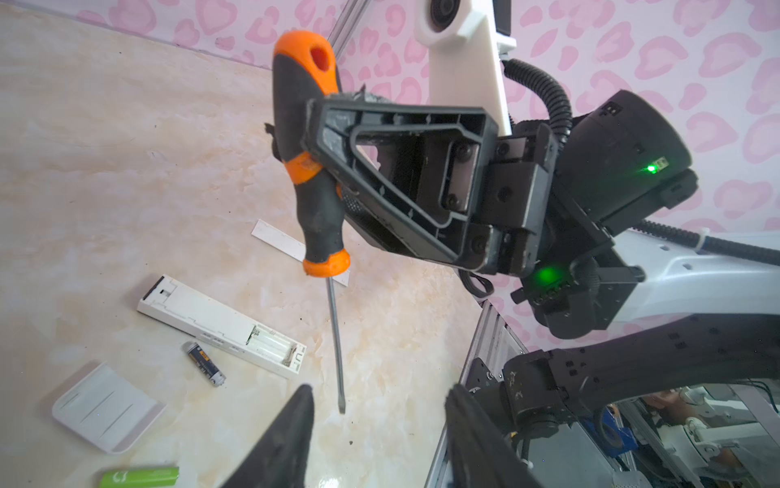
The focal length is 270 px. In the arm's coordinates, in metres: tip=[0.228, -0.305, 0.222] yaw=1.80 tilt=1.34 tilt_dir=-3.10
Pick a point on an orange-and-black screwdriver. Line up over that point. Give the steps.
Orange-and-black screwdriver: at (304, 58)
Spot straight below the gripper: (203, 485)
Error right in the picture ≈ -0.068 m (measured parallel to the ground, though from here the point appears right of the landing spot)
Error up in the picture ≈ 0.067 m
Picture right, in the arm's axes = (cos(yaw), sin(yaw)) = (cos(1.80), sin(1.80)) = (-0.227, 0.974)
Picture up, in the arm's axes = (-sin(yaw), cos(yaw)) = (-0.974, -0.227)
Move = error right · picture right + error up · picture up = -0.068 · (-0.227, 0.974) + 0.067 · (-0.974, -0.227) = (-0.050, -0.081) m
Target = tip + move = (0.228, -0.305) + (-0.050, -0.081) = (0.178, -0.386) m
Distance to move = √((-0.050)² + (-0.081)²) = 0.095 m
Already lined up (within 0.02 m)? 0.095 ≥ 0.02, so no
